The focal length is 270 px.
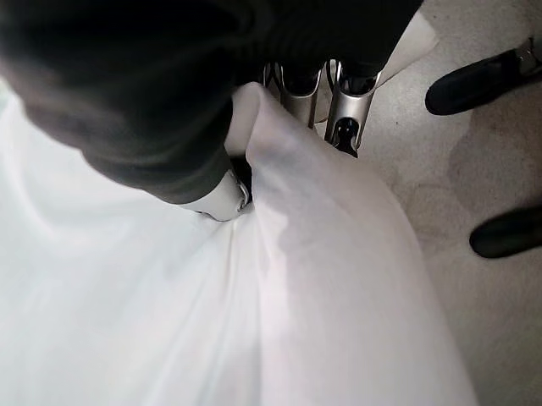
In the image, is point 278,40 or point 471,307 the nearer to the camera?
point 278,40

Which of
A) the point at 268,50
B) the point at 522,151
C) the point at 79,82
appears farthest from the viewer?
the point at 522,151

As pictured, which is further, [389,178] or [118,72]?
[389,178]

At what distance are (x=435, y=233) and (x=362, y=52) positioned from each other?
1.752ft

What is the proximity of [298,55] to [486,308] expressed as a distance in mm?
623

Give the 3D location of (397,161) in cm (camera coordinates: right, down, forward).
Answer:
(26.5, -10.3, 51.0)

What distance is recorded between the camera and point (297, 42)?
0.064 metres

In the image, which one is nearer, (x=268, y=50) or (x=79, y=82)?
(x=79, y=82)

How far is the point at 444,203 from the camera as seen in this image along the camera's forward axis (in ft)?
1.630

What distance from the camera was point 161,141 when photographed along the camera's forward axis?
6.1 centimetres

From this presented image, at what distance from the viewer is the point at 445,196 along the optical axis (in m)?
0.496

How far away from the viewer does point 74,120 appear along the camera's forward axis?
5.5cm

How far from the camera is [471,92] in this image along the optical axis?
0.460m

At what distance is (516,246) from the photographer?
47.1 cm

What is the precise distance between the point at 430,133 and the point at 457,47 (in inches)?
6.22

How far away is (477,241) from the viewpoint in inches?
19.38

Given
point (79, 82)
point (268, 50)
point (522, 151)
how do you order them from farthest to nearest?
1. point (522, 151)
2. point (268, 50)
3. point (79, 82)

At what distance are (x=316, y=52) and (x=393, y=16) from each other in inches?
0.74

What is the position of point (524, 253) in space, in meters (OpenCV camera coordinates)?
(0.476, 0.067, 0.475)

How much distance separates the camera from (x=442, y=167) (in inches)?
19.53

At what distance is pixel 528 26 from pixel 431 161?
0.924ft

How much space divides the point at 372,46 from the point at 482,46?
606mm

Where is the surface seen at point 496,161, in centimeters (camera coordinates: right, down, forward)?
(42.9, -9.7, 48.1)
